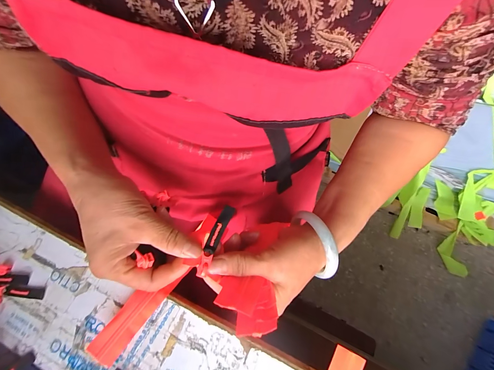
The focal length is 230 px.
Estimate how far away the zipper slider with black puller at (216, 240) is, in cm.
21.5
